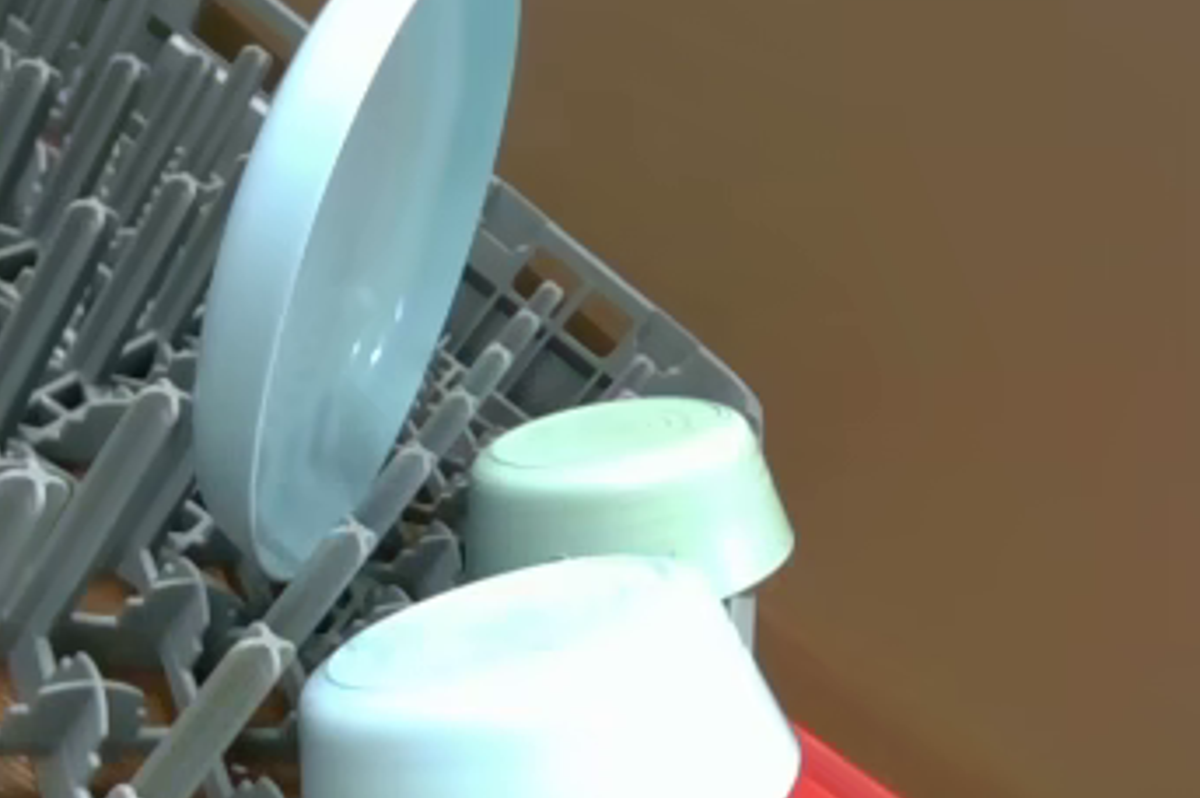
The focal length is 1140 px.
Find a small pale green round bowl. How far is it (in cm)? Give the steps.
Pixel: (631, 477)
Opposite edges: (473, 478), (780, 504)
Apparent size = sqrt((780 - 473)^2 + (504 - 478)^2) = 308 px
Actual size: about 10.3 cm
Distance = focal length * actual size / apparent size = 1140 * 10.3 / 308 = 38.1 cm
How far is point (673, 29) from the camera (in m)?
0.525
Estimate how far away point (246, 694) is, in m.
0.216
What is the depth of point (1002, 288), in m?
0.563
